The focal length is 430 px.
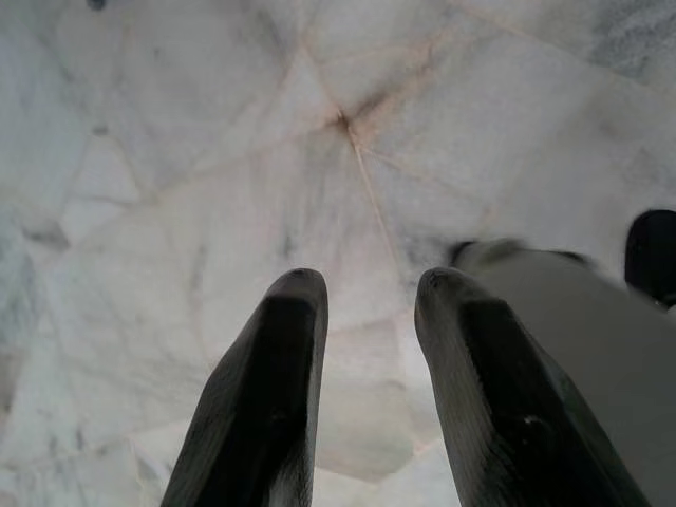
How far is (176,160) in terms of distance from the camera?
0.765 metres

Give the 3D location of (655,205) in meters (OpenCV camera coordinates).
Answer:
(0.423, -0.064, 0.575)

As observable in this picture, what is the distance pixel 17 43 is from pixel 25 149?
21.5 cm

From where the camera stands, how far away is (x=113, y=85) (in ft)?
2.673

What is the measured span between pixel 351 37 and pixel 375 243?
31.9cm

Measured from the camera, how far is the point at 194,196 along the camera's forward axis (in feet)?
2.480

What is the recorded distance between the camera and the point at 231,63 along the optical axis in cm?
71.5

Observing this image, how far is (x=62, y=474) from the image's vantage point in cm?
90.6

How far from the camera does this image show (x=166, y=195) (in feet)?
2.552

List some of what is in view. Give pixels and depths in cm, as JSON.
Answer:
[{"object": "pale marble floor", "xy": [191, 158], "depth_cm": 75.3}]

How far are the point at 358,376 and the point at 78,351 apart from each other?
58.9 centimetres

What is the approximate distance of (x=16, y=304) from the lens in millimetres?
900

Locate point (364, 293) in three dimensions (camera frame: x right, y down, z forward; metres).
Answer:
(0.036, 0.063, 0.680)

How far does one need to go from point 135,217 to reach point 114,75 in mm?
276

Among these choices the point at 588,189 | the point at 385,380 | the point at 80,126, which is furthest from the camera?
the point at 80,126

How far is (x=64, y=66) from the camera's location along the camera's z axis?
2.773ft

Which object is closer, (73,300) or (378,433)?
(378,433)

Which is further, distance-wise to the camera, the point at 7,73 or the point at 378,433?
the point at 7,73
